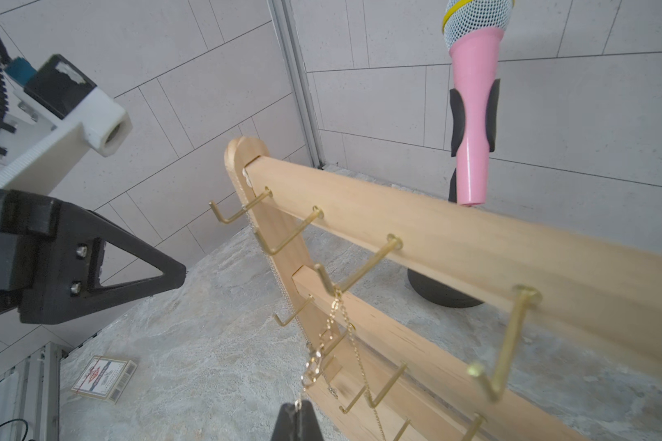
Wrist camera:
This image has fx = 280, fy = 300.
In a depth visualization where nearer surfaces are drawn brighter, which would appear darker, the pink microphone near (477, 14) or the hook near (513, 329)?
the pink microphone
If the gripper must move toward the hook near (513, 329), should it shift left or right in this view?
right
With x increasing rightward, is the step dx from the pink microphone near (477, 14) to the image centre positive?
no
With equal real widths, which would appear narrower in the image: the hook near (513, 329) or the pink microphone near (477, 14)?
the pink microphone
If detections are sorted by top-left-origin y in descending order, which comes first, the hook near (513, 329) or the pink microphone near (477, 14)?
the hook
